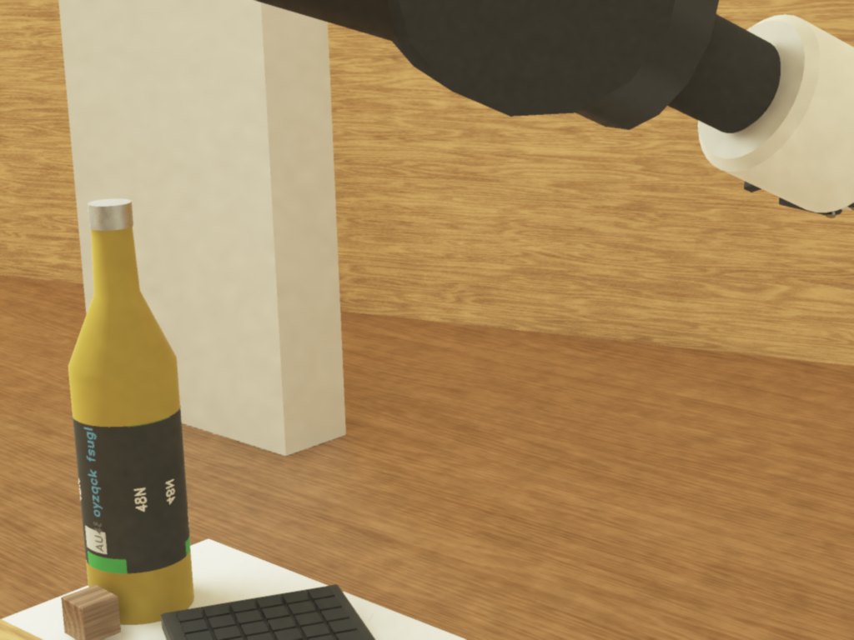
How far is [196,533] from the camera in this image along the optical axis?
2.853 metres

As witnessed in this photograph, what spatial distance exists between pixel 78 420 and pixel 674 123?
9.937 feet

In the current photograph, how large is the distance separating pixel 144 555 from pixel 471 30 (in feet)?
2.133

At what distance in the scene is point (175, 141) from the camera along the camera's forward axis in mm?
3299

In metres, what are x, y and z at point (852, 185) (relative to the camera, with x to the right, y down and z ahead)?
(0.177, -0.056, 0.620)

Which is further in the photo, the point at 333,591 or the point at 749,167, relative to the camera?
the point at 333,591

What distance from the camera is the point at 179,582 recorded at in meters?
1.085

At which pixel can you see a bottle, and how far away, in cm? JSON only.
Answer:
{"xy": [129, 435], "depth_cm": 103.8}

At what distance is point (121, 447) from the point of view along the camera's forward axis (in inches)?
40.93

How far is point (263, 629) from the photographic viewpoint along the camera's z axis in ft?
3.333

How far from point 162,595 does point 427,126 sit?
3252 millimetres

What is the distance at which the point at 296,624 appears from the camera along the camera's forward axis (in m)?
1.029

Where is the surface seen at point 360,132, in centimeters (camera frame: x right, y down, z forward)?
(-19.3, -54.7, 434.2)

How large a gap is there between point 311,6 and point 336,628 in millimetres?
564

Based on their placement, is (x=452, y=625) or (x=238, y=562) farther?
(x=452, y=625)

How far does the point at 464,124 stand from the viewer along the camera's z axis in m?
4.176

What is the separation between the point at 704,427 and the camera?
337.0 cm

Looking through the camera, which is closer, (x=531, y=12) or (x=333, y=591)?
(x=531, y=12)
